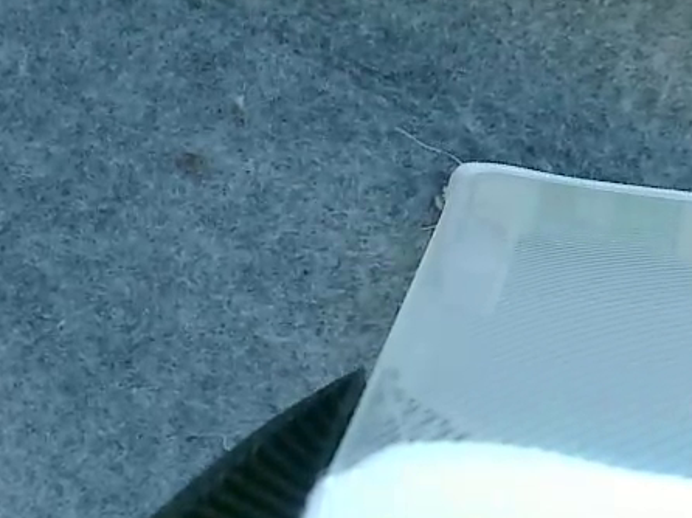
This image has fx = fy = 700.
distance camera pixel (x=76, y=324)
Maybe 254 mm.
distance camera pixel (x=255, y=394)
Maybe 249 mm.
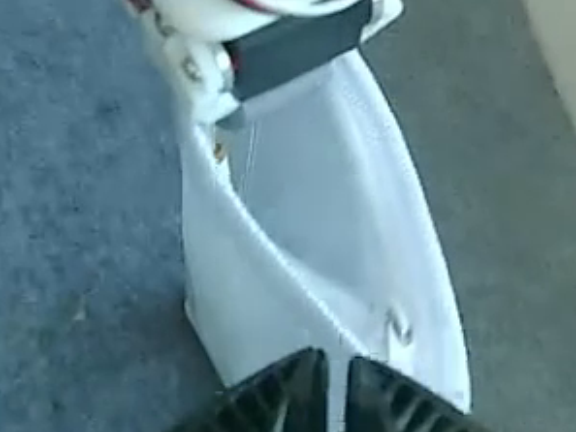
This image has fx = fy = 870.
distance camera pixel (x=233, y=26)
Maybe 158 mm.
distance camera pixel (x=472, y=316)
Maybe 470 mm.
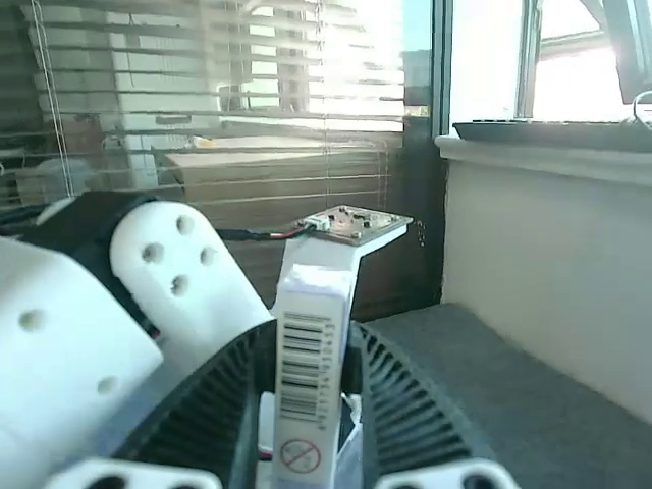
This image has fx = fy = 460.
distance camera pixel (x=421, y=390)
Maybe 98 mm.
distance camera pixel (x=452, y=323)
Maybe 694 mm.
